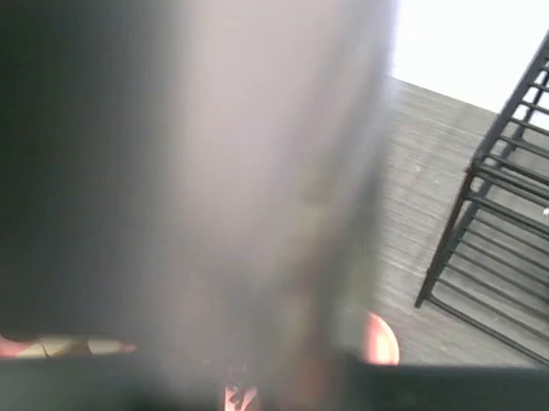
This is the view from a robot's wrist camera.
What is the distance between the camera and point 399,170 (millimeters)? The range from the camera to point 399,170 is 483 mm.
distance camera point 483,244
Answer in millimeters. The camera sees point 483,244 at a depth of 427 mm.
How far does the camera sit from point 400,226 (millimeters)? Relative to the camera, point 400,226 sits at a depth of 444 mm.
Looking at this photo, what's the depth of point 531,137 (millimeters)? Relative to the camera, point 531,137 sits at a depth of 493 mm.
What distance is point 517,243 from the camera at (millimeters)? The depth of point 517,243 is 426 mm.
How far does point 531,137 sit from point 483,244 (millimeters)? Point 531,137 lies at a distance from point 483,244 of about 136 mm.
